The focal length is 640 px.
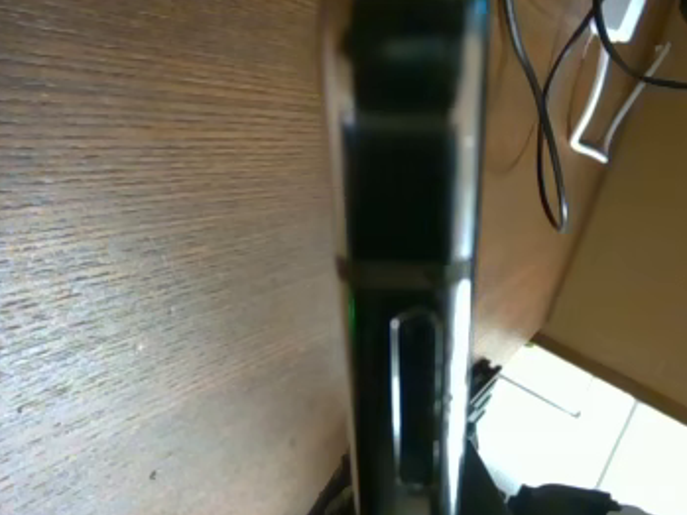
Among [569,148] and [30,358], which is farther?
[569,148]

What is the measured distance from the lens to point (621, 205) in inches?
33.69

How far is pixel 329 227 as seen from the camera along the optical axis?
0.26m

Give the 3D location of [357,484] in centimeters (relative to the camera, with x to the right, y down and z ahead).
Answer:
(0.2, 2.2, 6.3)

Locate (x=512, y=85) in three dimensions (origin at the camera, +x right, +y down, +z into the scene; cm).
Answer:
(10.2, -10.4, 37.3)

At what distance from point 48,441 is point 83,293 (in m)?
0.04

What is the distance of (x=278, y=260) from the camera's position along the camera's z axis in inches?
9.41

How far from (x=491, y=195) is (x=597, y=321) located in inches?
21.58

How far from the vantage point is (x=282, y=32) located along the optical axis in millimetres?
190

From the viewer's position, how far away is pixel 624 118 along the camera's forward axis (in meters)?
0.81

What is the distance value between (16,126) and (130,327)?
7.0cm

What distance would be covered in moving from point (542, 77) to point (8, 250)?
0.36 meters

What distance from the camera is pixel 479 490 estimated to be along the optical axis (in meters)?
0.07

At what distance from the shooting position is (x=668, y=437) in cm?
87.4

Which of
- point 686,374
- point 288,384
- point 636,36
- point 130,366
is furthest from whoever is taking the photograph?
point 686,374

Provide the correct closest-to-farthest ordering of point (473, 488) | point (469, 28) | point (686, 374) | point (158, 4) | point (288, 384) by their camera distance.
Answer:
1. point (469, 28)
2. point (473, 488)
3. point (158, 4)
4. point (288, 384)
5. point (686, 374)

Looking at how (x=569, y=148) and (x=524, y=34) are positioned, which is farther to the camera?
(x=569, y=148)

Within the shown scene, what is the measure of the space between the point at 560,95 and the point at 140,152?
1.280 ft

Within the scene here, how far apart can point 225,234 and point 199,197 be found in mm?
20

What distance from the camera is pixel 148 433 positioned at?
0.708 ft

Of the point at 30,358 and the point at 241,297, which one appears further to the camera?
the point at 241,297

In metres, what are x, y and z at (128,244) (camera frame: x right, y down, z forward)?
(-0.055, -0.004, 0.176)

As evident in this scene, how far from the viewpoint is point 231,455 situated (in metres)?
0.27
